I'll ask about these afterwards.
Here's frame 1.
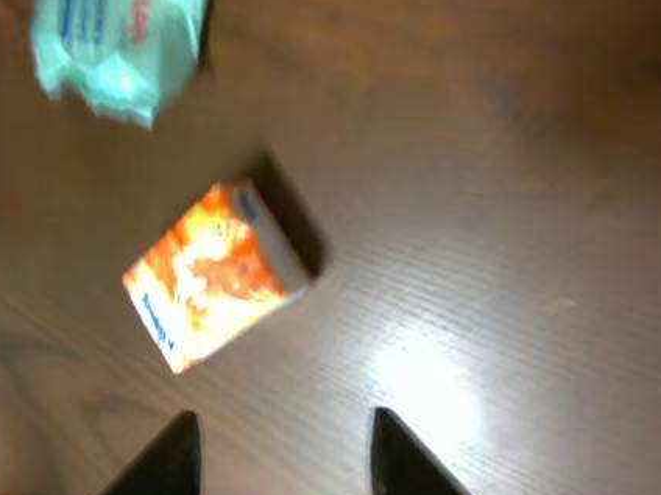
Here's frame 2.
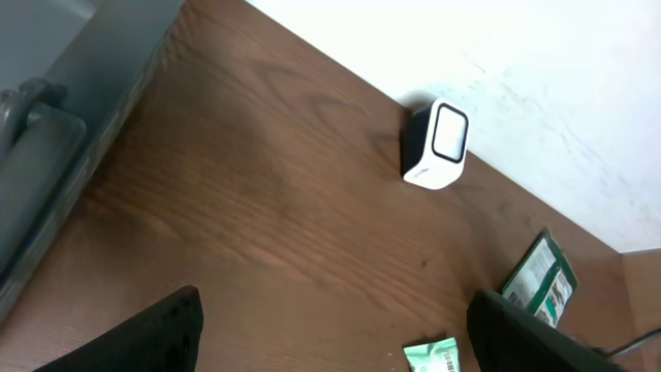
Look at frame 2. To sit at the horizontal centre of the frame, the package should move left.
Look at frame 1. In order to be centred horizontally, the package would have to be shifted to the right.
